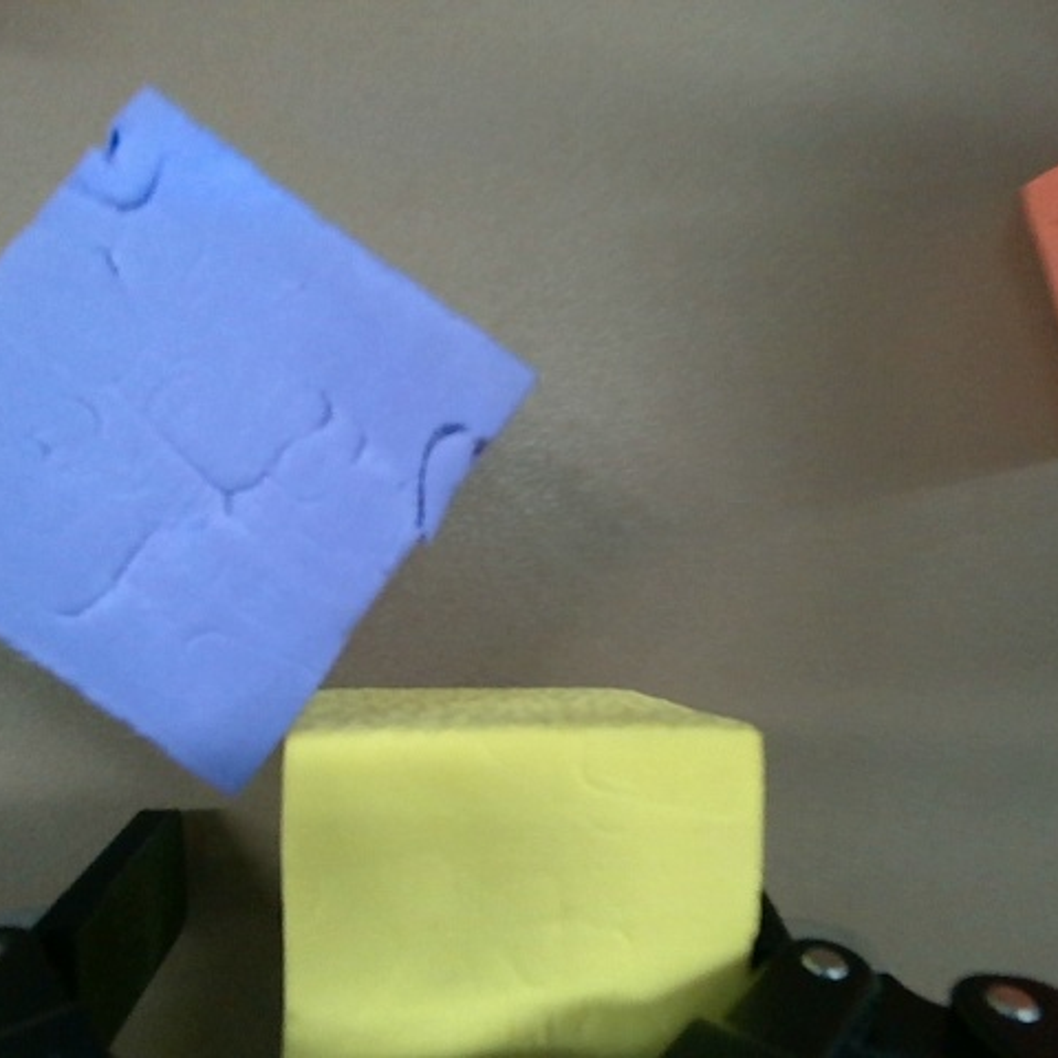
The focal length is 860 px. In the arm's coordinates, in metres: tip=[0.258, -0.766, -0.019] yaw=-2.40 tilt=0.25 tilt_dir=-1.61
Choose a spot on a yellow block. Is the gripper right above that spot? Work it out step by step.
Yellow block: at (521, 869)
Going straight down, the gripper lands at: (433, 862)
Offset right in the picture ≈ 0.003 m
Offset up in the picture ≈ 0.018 m
Picture right, in the arm's axes = (cos(yaw), sin(yaw)) = (cos(-2.40), sin(-2.40)) = (-0.737, -0.675)
Picture up, in the arm's axes = (-sin(yaw), cos(yaw)) = (0.675, -0.737)
Move = offset right × picture right + offset up × picture up = 0.003 × (-0.737, -0.675) + 0.018 × (0.675, -0.737) = (0.010, -0.015) m
New position = tip + move = (0.258, -0.766) + (0.010, -0.015) = (0.268, -0.781) m
Length of the move = √(0.010² + (-0.015)²) = 0.018 m
Lined up (within 0.02 m)? 0.018 < 0.02, so yes
